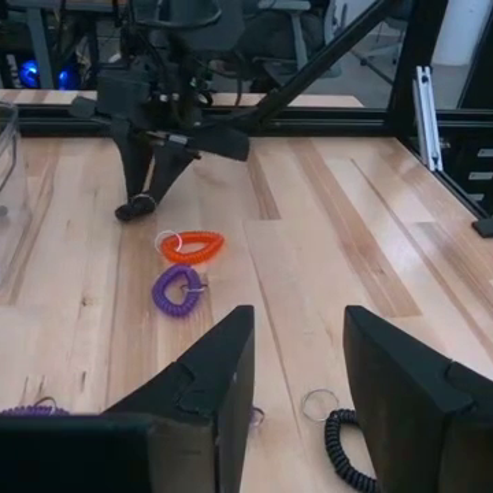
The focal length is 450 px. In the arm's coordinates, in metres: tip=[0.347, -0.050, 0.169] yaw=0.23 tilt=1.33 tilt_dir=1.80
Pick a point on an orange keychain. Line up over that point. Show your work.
Orange keychain: at (211, 238)
Going straight down, the gripper lands: below the image
Gap right in the image ≈ -0.058 m
Gap up in the image ≈ 0.288 m
Image right, in the arm's axes = (cos(yaw), sin(yaw)) = (cos(0.23), sin(0.23)) = (0.974, 0.228)
Image up, in the arm's axes = (-sin(yaw), cos(yaw)) = (-0.228, 0.974)
Move = gap right · image right + gap up · image up = -0.058 · (0.974, 0.228) + 0.288 · (-0.228, 0.974) = (-0.122, 0.267) m
Goal = tip + move = (0.347, -0.050) + (-0.122, 0.267) = (0.225, 0.217) m
Distance to move = √((-0.122)² + 0.267²) = 0.294 m
Lined up before the move (within 0.02 m)? 0.294 ≥ 0.02, so no
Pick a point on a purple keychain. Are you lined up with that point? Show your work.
Purple keychain: at (178, 310)
Going straight down, the gripper lands: below the image
Gap right in the image ≈ -0.075 m
Gap up in the image ≈ 0.192 m
Image right, in the arm's axes = (cos(yaw), sin(yaw)) = (cos(0.23), sin(0.23)) = (0.974, 0.228)
Image up, in the arm's axes = (-sin(yaw), cos(yaw)) = (-0.228, 0.974)
Move = gap right · image right + gap up · image up = -0.075 · (0.974, 0.228) + 0.192 · (-0.228, 0.974) = (-0.117, 0.170) m
Goal = tip + move = (0.347, -0.050) + (-0.117, 0.170) = (0.230, 0.120) m
Distance to move = √((-0.117)² + 0.170²) = 0.206 m
Lined up (within 0.02 m)? 0.206 ≥ 0.02, so no
